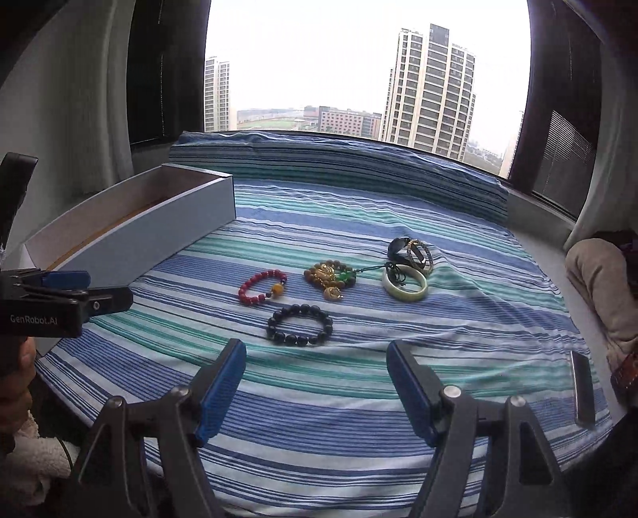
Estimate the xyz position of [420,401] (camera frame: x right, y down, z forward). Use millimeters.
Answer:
(39, 47, 76)

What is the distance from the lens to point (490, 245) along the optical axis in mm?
517

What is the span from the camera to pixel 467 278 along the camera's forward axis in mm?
385

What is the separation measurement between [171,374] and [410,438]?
266 mm

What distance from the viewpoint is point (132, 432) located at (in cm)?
5.5

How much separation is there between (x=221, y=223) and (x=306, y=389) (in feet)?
1.213

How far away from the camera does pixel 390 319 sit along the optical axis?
0.317 meters

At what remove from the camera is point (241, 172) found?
0.709m

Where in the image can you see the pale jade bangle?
[405, 285]

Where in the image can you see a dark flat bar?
(581,393)

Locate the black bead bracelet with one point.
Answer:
(300, 325)

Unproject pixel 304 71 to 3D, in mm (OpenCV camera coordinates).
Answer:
(-38, -716, 639)

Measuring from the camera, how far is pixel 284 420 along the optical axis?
0.206 meters

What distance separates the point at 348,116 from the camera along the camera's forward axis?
2.397 ft

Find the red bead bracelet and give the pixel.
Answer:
[262, 286]

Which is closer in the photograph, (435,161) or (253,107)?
(435,161)

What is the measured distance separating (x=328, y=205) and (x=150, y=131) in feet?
3.082

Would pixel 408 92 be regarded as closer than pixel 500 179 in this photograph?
Yes

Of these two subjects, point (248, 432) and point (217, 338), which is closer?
point (248, 432)

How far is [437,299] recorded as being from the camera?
349 mm

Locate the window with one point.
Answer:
[359, 80]

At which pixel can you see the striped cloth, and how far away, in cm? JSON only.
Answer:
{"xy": [359, 399], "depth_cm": 23.0}

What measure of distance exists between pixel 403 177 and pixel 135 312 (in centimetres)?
73.3
